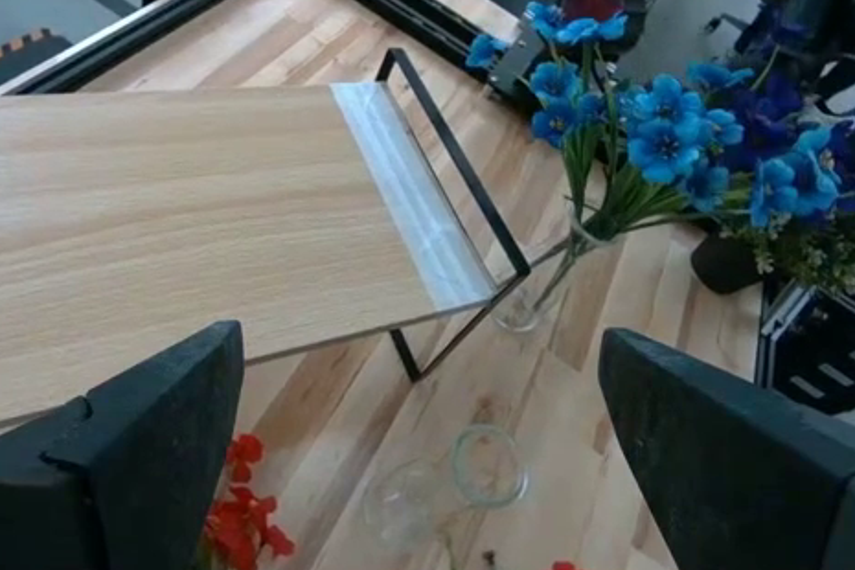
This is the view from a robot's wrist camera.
What's the left-right and up-down distance between where the gripper is pointing and the dark red tulip at x=591, y=0 (meters)? Answer in a sentence.
Adjust 0.109m right and 0.075m up.
how far do I still have to push forward to be even with the dark red tulip at x=591, y=0
(Unit: meters) Tell me briefly.
Approx. 0.264m.
